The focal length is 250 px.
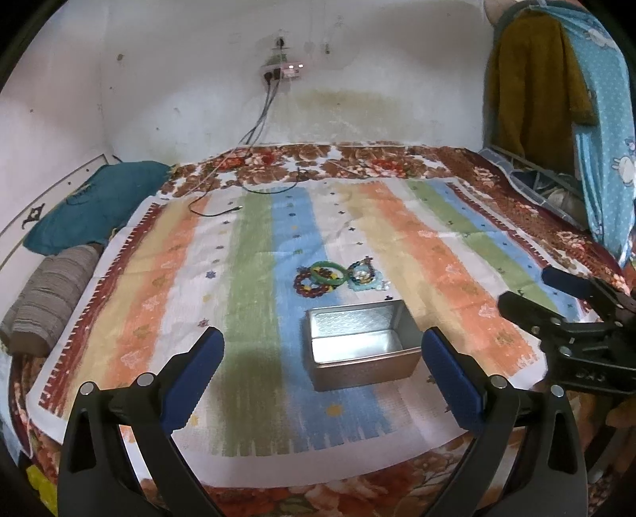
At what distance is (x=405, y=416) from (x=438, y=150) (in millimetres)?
1246

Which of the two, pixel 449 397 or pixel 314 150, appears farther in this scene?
pixel 314 150

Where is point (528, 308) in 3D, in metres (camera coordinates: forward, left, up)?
(0.103, -0.121, -0.027)

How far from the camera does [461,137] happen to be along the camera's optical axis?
1.09m

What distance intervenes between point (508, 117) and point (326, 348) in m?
1.37

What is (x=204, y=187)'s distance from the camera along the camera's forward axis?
0.83 m

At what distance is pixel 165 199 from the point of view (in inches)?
30.90

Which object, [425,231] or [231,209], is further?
[231,209]

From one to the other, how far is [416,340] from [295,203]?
55.0cm

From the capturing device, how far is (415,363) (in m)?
0.28

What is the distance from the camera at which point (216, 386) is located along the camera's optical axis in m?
0.28

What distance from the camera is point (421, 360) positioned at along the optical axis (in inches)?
12.53

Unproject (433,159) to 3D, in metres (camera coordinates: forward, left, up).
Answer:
(1.020, -0.536, 0.496)

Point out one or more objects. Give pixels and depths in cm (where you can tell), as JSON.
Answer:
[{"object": "striped cloth", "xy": [254, 302], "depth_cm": 41.2}, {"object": "green bangle", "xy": [327, 273]}, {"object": "multicoloured beaded bracelet", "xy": [361, 271]}, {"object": "dark red beaded bracelet", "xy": [310, 284]}, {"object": "open metal tin", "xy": [360, 350], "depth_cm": 33.9}]

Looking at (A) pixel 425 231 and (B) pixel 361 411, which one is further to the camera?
(A) pixel 425 231

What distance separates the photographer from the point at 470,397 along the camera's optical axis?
0.206 ft

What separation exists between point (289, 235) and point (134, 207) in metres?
0.62

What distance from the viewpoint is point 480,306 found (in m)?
0.40
